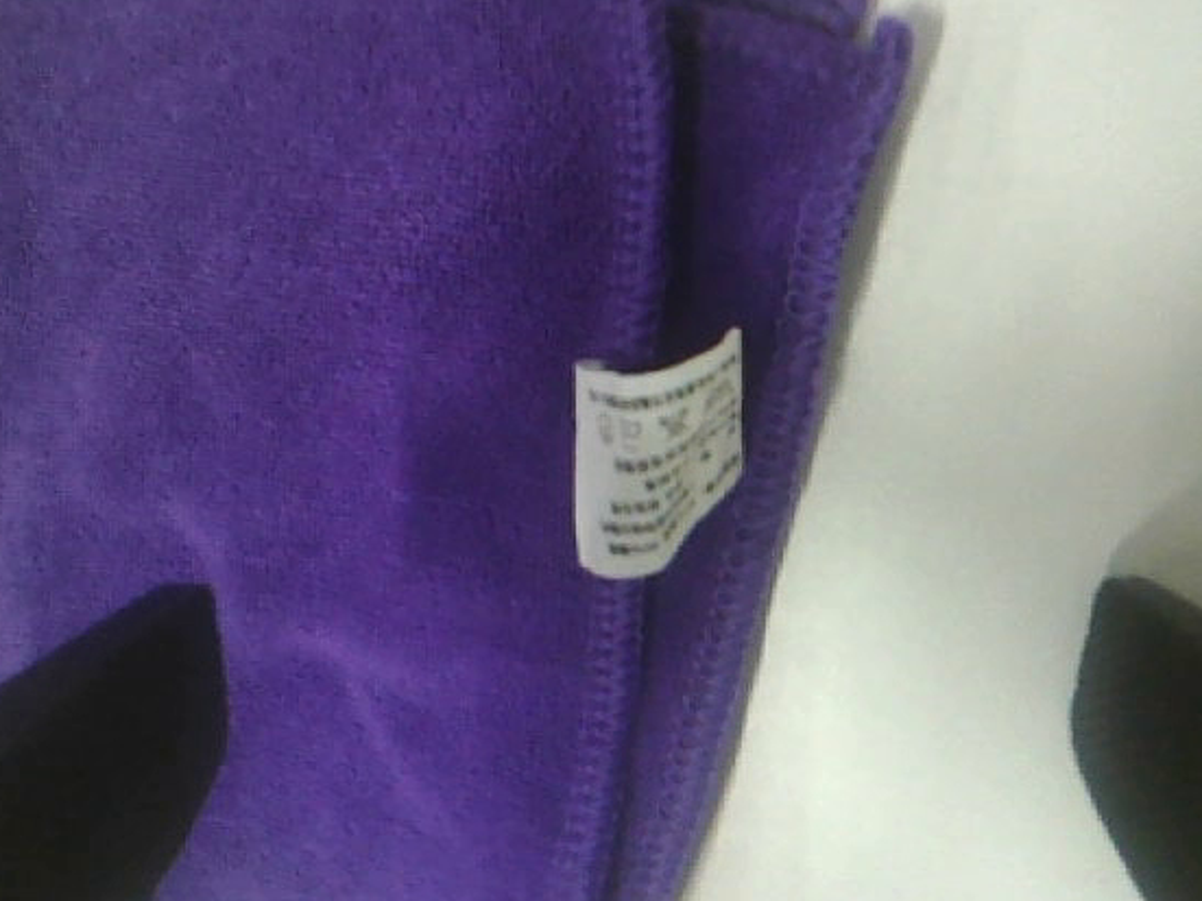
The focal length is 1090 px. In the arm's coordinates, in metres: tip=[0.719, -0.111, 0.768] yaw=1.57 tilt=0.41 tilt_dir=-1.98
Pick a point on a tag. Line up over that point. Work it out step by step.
Tag: pixel (659, 457)
Where the gripper would land: (723, 571)
Error right in the picture ≈ -0.003 m
Error up in the picture ≈ 0.020 m
Picture right, in the arm's axes = (cos(yaw), sin(yaw)) = (cos(1.57), sin(1.57)) = (0.001, 1.000)
Picture up, in the arm's axes = (-sin(yaw), cos(yaw)) = (-1.000, 0.001)
Move = error right × picture right + error up × picture up = -0.003 × (0.001, 1.000) + 0.020 × (-1.000, 0.001) = (-0.020, -0.003) m
Target = tip + move = (0.719, -0.111) + (-0.020, -0.003) = (0.699, -0.114) m
Distance to move = √((-0.020)² + (-0.003)²) = 0.02022 m
Lined up before moving (within 0.02 m)? 0.02022 ≥ 0.02, so no
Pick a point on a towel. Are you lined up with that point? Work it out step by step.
Towel: pixel (297, 393)
Where the gripper would land: (723, 571)
Error right in the picture ≈ -0.065 m
Error up in the picture ≈ 0.020 m
Picture right, in the arm's axes = (cos(yaw), sin(yaw)) = (cos(1.57), sin(1.57)) = (0.001, 1.000)
Picture up, in the arm's axes = (-sin(yaw), cos(yaw)) = (-1.000, 0.001)
Move = error right × picture right + error up × picture up = -0.065 × (0.001, 1.000) + 0.020 × (-1.000, 0.001) = (-0.020, -0.065) m
Target = tip + move = (0.719, -0.111) + (-0.020, -0.065) = (0.699, -0.176) m
Distance to move = √((-0.020)² + (-0.065)²) = 0.068 m
Lined up (within 0.02 m)? 0.068 ≥ 0.02, so no
